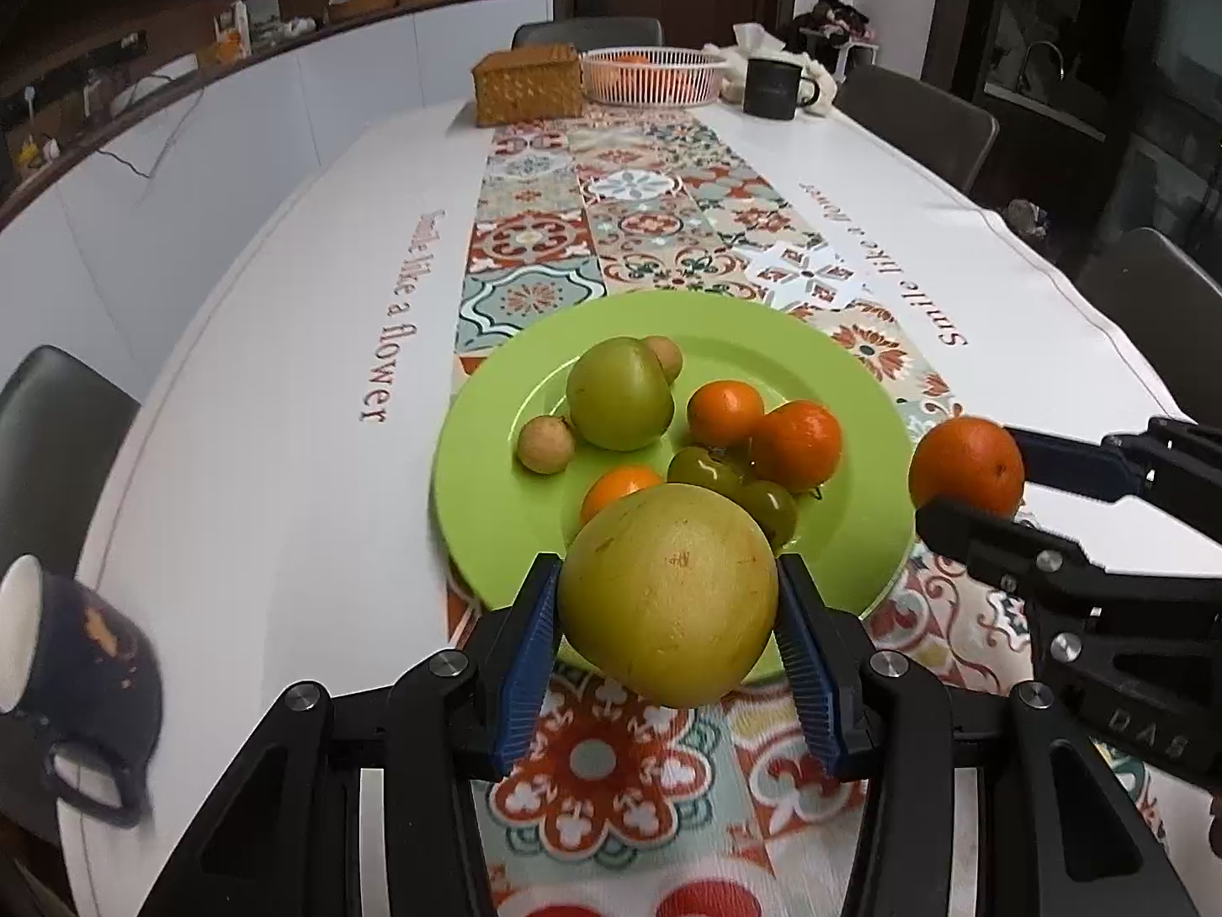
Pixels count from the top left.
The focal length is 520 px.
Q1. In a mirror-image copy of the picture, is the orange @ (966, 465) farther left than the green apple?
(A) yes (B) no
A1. (A) yes

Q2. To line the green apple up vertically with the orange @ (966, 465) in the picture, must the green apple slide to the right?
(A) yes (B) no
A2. (A) yes

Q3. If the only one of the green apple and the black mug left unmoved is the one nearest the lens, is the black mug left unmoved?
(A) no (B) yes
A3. (A) no

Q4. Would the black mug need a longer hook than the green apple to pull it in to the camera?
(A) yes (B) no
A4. (A) yes

